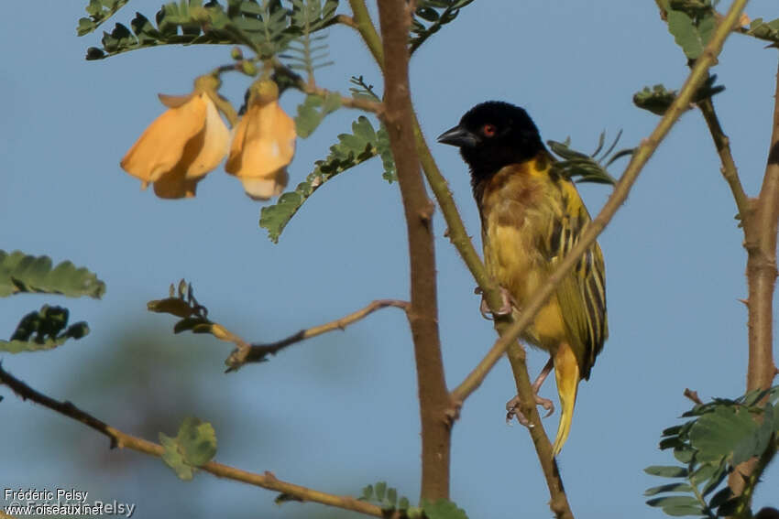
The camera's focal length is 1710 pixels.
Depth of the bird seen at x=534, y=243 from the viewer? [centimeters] 64.6
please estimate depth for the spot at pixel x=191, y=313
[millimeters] 373
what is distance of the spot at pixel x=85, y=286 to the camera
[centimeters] 35.8
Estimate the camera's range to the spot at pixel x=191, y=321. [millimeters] 372
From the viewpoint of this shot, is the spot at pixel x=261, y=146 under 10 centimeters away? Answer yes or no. No
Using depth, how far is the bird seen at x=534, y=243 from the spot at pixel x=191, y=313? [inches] 11.4
